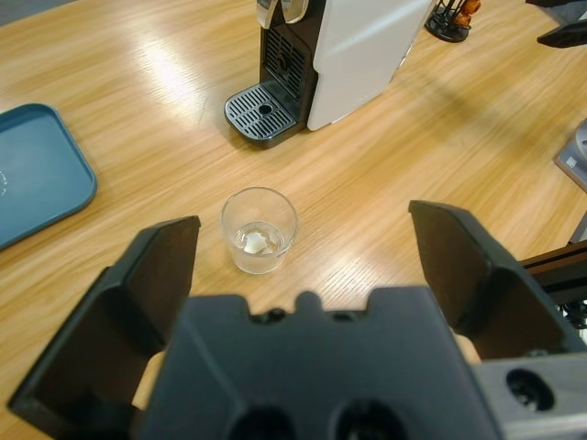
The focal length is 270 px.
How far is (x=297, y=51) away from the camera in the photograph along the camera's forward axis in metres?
0.297

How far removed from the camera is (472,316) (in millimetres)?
82

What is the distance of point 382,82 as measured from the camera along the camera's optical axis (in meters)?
0.425

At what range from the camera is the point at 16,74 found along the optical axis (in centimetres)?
35.0

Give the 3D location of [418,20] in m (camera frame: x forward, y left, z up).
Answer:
(0.350, -0.155, 0.283)

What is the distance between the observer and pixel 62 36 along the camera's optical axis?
0.386 metres

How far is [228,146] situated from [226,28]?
0.237 meters

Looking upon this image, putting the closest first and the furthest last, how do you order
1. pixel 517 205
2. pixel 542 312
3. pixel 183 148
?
pixel 542 312
pixel 183 148
pixel 517 205

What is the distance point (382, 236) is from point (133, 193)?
0.313 m

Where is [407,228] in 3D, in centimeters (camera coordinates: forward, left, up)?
(37.3, -14.8, 1.2)

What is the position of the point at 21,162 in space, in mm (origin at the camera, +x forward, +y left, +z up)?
(307, 324, 87)

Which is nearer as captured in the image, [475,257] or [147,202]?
[475,257]

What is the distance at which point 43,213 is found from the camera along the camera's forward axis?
0.292 m

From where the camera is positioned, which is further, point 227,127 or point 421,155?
point 421,155

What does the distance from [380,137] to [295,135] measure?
134 millimetres

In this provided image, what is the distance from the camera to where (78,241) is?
0.293 m

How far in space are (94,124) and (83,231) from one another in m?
0.149

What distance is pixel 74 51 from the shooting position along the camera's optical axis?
1.246ft

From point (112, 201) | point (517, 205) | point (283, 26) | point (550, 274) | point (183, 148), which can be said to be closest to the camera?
point (550, 274)

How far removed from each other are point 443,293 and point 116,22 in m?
0.583

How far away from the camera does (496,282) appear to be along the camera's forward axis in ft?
0.240

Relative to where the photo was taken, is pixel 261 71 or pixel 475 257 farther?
pixel 261 71

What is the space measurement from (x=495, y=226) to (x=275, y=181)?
329 millimetres
